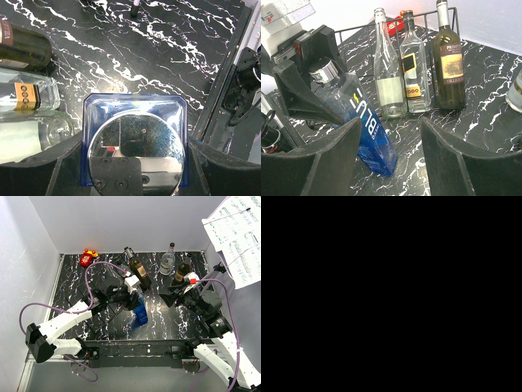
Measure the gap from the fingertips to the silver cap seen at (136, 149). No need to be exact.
6 centimetres away.
